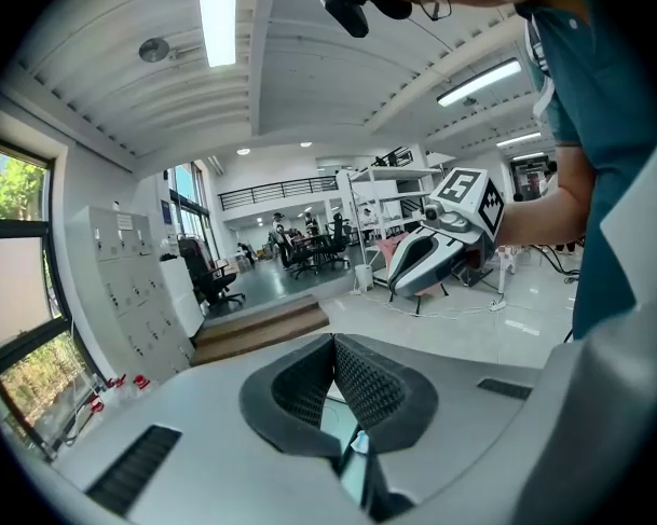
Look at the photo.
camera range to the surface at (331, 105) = 2.04 m
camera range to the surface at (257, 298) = 3.12 m
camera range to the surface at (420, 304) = 2.04 m
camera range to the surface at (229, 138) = 1.99 m
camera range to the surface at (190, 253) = 2.66 m
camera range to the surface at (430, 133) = 3.27 m
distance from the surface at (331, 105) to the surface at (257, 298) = 3.83 m
